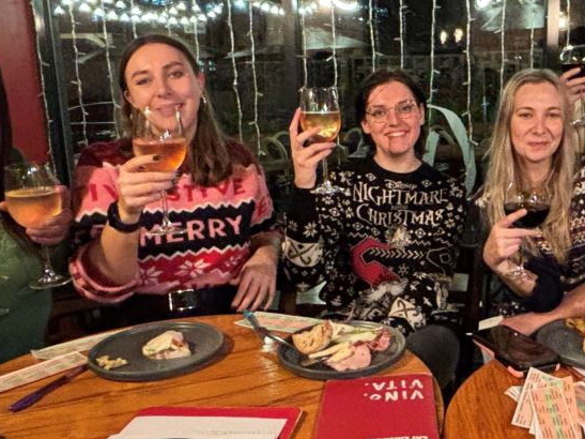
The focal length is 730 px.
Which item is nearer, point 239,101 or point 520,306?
point 520,306

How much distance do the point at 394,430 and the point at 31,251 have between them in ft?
3.86

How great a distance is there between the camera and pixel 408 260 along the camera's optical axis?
2.53 meters

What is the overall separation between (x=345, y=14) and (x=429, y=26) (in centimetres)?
46

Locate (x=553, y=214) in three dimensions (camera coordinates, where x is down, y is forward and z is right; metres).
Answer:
(-0.02, 2.38, 0.90)

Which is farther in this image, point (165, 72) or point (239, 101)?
point (239, 101)

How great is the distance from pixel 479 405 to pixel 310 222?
1.35m

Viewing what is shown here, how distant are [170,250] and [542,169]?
1.30 m

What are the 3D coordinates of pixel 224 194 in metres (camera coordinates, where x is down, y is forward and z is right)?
(-0.08, 2.69, -0.22)

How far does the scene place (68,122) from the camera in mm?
4483

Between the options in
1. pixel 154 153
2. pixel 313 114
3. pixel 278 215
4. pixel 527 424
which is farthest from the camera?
pixel 278 215

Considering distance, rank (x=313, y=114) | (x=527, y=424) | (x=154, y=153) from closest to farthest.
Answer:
(x=527, y=424) < (x=154, y=153) < (x=313, y=114)

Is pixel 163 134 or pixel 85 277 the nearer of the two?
pixel 163 134

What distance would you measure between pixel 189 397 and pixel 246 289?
0.93 m

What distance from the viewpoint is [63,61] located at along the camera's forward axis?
4.43 m

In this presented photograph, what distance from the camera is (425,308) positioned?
2480 millimetres

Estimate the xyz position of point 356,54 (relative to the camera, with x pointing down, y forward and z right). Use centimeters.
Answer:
(-90, 417, 39)

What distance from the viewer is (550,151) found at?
2.38 meters

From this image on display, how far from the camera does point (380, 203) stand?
2579mm

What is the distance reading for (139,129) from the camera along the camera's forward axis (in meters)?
1.81

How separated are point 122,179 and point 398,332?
2.42 feet

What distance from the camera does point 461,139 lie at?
3930mm

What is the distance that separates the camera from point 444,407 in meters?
1.54
